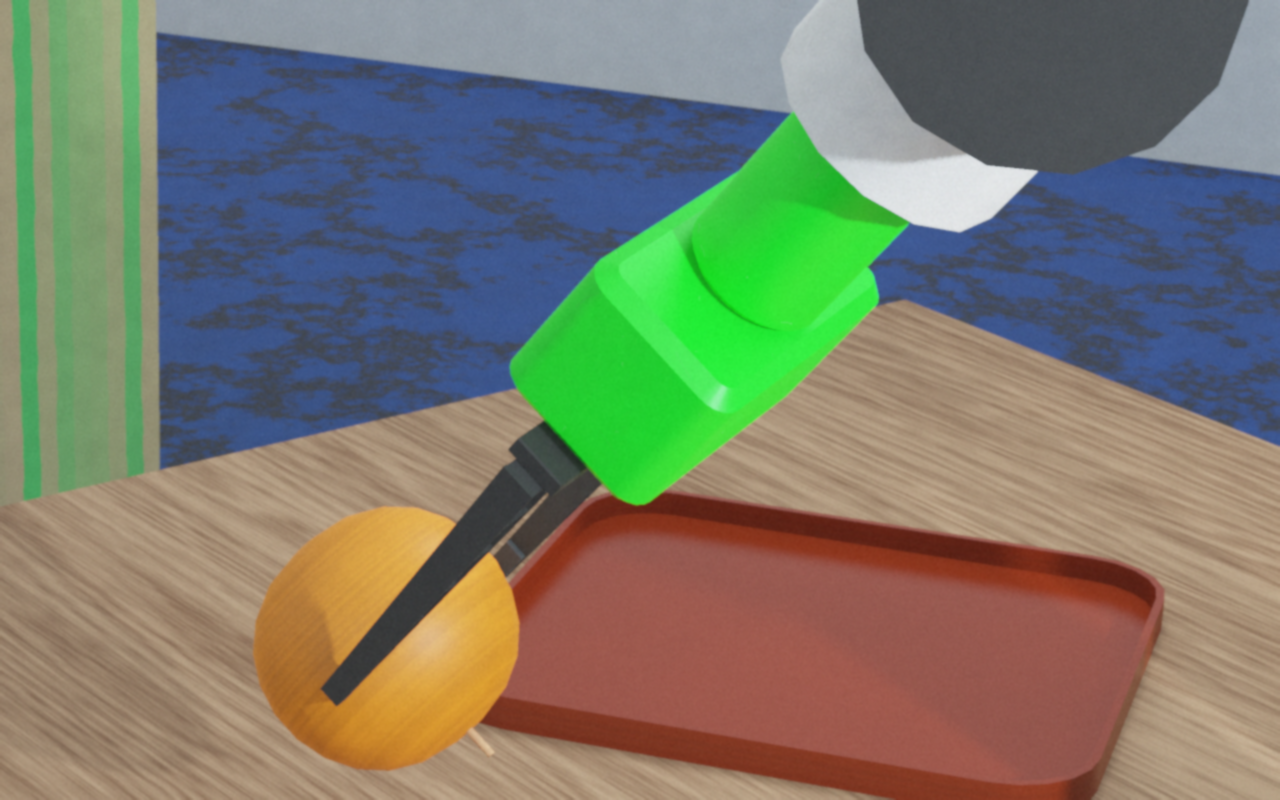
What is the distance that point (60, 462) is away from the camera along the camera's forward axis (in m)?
2.58

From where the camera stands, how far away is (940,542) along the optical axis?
4.163ft

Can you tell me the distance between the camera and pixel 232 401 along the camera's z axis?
10.649 feet

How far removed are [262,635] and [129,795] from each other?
12.7cm

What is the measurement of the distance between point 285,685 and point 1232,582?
1.518 ft

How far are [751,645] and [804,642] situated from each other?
20 millimetres

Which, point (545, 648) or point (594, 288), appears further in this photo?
point (545, 648)

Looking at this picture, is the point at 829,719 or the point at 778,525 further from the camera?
the point at 778,525

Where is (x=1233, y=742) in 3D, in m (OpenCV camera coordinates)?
(0.209, 0.121, 1.132)

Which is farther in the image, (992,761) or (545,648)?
(545,648)

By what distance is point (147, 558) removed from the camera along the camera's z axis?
124.3 cm

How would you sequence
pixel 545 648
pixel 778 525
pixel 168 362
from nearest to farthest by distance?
pixel 545 648 → pixel 778 525 → pixel 168 362

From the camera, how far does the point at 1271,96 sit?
4.18m

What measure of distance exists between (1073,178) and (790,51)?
11.134 ft

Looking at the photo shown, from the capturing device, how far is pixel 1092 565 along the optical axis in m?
1.25

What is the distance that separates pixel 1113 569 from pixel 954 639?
0.09 m

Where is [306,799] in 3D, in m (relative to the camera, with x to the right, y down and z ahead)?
(-0.110, 0.132, 1.061)

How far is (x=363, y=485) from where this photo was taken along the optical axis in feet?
4.34

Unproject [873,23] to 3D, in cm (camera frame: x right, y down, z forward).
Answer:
(5.4, -8.7, 74.3)

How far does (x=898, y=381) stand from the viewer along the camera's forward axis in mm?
1472

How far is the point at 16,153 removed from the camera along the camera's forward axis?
247.4 centimetres

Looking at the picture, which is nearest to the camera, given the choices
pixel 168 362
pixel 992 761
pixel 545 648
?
pixel 992 761

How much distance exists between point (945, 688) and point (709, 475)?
0.732 ft
